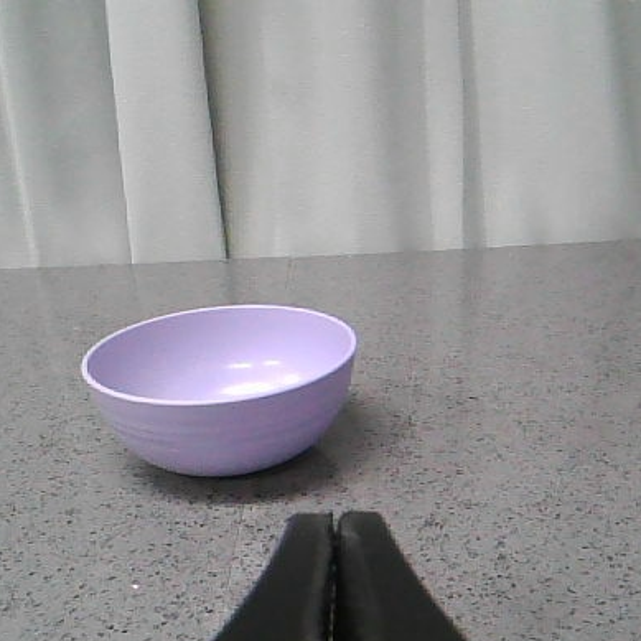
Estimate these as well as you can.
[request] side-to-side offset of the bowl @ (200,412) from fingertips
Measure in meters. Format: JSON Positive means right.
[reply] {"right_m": -0.056}
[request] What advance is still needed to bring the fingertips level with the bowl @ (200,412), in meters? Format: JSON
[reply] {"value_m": 0.213}
